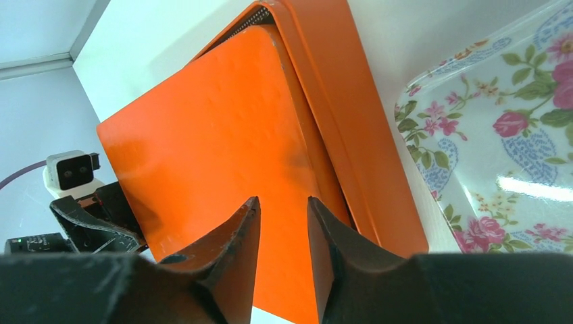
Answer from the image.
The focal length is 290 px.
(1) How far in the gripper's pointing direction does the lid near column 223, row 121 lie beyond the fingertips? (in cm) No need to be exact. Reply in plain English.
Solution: The forward distance from the fingertips along the approach axis to the lid near column 223, row 121 is 6 centimeters.
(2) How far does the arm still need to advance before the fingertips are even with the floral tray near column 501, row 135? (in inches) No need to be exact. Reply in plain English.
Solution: The approach-axis offset between the TCP and the floral tray near column 501, row 135 is 1 inch.
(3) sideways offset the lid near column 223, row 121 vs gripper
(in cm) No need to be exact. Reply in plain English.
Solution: The off-center distance of the lid near column 223, row 121 from the gripper centerline is 4 centimeters left.
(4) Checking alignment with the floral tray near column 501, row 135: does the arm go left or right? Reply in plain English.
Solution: Horizontally, the floral tray near column 501, row 135 is offset from the gripper to the right.
